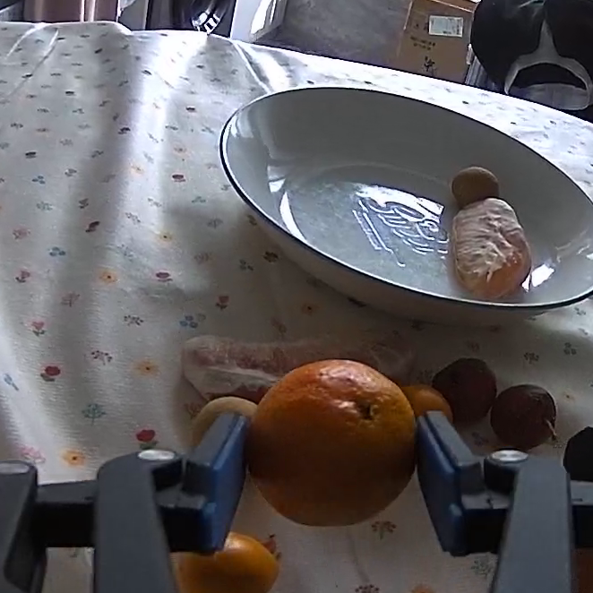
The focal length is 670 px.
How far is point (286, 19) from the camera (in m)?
2.814
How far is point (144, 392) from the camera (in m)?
0.225
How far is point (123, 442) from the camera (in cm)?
20.7
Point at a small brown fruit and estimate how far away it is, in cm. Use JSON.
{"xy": [523, 412], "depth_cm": 23.7}
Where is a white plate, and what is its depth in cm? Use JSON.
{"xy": [344, 173], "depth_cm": 37.3}
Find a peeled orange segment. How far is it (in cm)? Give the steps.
Position in the image: (488, 246)
Opposite edges: (452, 262), (525, 238)
Span in pixels = sqrt((525 - 452)**2 + (262 - 238)**2) = 77 px
Real span ~ 3.8 cm
Distance from the camera = focal length * real span / span in pixels = 670 * 3.8 / 77 = 33.1 cm
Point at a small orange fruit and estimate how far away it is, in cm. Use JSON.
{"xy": [330, 436], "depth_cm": 13.5}
